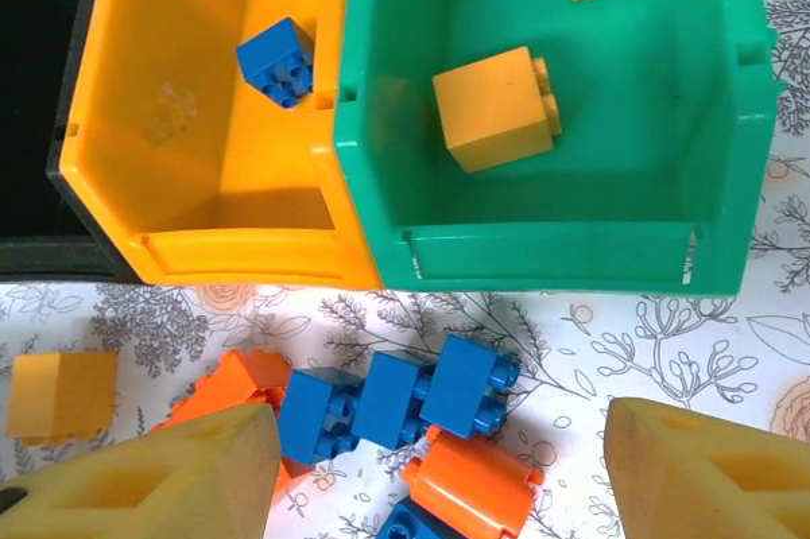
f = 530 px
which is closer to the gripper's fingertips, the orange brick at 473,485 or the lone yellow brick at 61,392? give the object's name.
The orange brick
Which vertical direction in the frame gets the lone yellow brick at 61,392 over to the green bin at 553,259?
Up
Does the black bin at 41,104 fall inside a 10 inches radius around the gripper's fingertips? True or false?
False
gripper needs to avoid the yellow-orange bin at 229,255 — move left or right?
Right
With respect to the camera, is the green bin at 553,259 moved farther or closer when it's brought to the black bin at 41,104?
Farther
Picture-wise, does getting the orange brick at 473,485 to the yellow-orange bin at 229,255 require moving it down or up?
Up
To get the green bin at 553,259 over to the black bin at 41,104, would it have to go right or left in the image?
Left
